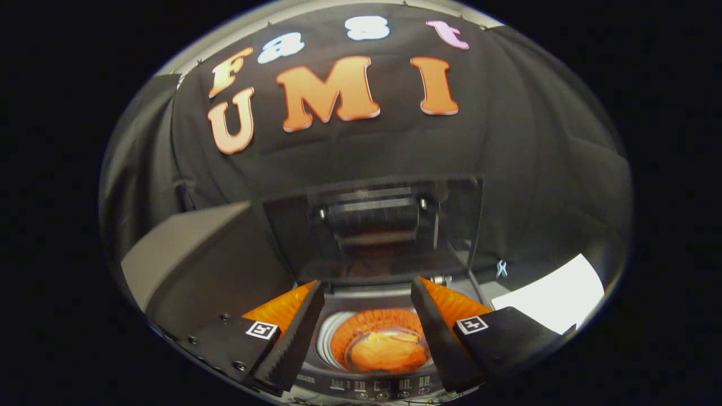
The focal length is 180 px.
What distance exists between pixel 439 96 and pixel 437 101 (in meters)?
0.03

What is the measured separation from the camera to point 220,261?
0.19 metres

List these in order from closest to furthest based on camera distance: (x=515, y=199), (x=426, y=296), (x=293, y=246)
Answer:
(x=426, y=296)
(x=293, y=246)
(x=515, y=199)

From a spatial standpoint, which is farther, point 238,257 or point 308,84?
point 308,84

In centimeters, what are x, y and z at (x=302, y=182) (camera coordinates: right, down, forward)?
(-26.1, -10.7, 71.3)

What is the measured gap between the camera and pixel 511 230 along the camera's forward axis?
772 millimetres

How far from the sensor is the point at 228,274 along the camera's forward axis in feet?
0.63

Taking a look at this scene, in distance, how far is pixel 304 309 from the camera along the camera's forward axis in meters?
0.10

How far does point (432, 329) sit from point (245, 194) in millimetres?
928

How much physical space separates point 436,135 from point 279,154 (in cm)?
63.5

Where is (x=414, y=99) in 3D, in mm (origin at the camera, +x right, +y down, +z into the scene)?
(184, -460, 555)

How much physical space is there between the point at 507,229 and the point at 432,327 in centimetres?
102.0

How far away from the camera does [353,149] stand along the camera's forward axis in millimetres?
652

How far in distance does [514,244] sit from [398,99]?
3.635 ft

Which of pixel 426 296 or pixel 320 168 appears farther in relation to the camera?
pixel 320 168

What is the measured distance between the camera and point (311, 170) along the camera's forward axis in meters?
0.69

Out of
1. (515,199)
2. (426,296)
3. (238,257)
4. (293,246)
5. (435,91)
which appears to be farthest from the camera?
(515,199)

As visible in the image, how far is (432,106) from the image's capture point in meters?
0.56

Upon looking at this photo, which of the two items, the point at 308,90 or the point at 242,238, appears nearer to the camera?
the point at 242,238

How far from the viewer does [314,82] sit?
52.7 centimetres

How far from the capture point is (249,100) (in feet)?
1.77

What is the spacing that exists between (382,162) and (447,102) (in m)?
0.40

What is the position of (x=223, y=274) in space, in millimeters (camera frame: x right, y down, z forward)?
(-208, 115, 181)
